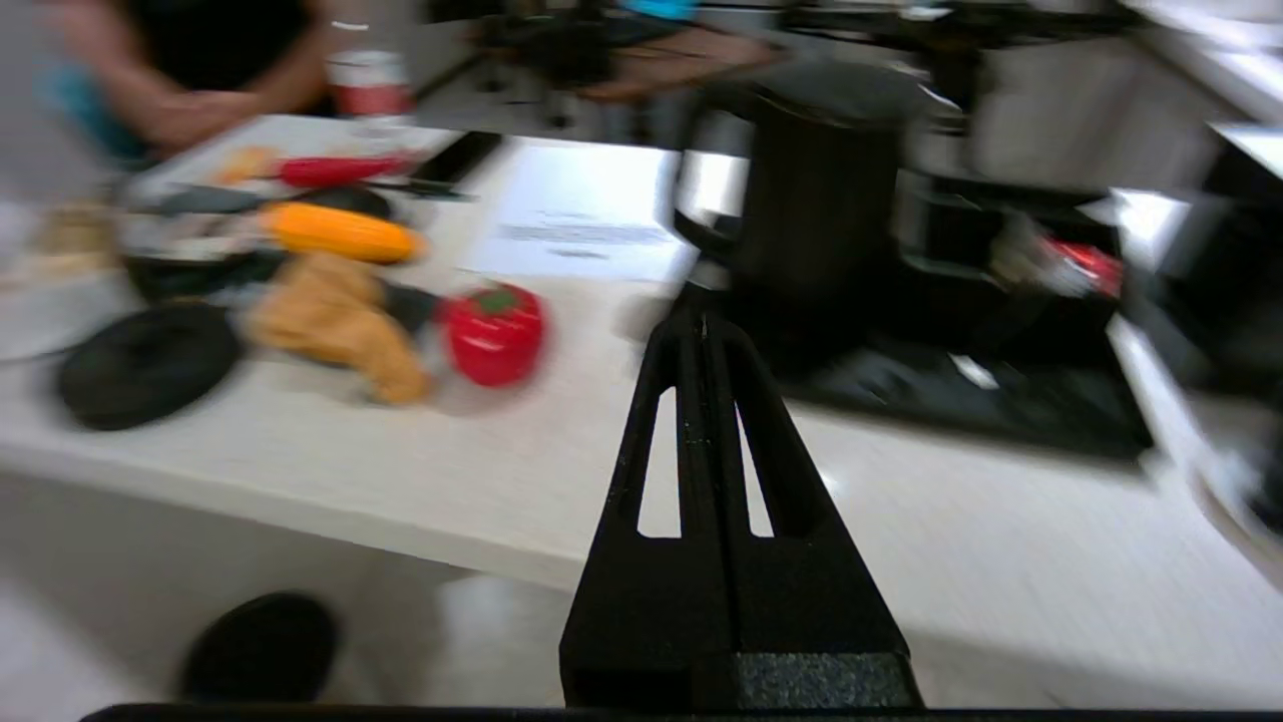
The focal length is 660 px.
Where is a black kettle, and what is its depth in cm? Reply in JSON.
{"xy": [830, 111], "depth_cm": 41.5}
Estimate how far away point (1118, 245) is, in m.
0.513
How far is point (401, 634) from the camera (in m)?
1.188
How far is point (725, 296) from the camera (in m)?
0.547
